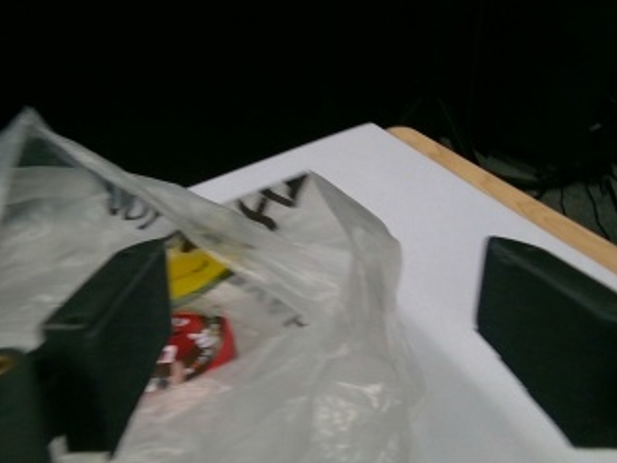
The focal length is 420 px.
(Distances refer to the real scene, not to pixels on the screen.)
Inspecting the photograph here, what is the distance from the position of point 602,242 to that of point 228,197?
33.9cm

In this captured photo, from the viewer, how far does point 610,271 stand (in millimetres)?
331

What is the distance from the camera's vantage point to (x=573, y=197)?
1.440 meters

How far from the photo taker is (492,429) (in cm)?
24.4

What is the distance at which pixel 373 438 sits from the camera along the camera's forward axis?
0.794ft

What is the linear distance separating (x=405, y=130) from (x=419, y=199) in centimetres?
15.8

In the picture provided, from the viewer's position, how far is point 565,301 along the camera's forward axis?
2.84 inches

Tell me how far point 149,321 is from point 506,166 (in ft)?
5.509

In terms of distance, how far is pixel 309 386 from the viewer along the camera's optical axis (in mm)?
255

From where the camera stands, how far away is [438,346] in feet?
0.938

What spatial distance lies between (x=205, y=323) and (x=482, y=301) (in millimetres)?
159

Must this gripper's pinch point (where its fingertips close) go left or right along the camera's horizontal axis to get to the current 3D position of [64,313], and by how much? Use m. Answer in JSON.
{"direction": "left", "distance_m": 0.041}

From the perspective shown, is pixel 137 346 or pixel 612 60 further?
pixel 612 60

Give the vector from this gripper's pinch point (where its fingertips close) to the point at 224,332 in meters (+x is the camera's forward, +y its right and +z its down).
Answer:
(0.107, -0.047, 0.047)

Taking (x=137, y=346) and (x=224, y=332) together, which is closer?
(x=137, y=346)

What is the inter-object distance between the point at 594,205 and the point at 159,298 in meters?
1.635

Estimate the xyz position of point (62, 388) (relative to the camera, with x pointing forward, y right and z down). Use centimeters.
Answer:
(6.1, -3.7, 2.4)

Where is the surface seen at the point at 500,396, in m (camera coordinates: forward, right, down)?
(0.259, 0.116, 0.100)

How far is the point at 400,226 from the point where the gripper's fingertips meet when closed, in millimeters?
276

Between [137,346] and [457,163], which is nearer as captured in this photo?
[137,346]

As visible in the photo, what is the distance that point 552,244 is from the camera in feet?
1.156

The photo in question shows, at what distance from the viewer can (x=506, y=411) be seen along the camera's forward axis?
9.90 inches

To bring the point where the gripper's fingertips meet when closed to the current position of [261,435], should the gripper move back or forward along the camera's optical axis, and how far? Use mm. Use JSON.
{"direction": "forward", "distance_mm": 122}

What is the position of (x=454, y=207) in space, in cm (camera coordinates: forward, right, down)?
(39.4, 13.4, -2.2)

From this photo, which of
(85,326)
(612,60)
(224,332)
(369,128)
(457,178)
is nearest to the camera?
(85,326)

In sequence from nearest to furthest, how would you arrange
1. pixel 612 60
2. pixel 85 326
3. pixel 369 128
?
pixel 85 326 → pixel 369 128 → pixel 612 60
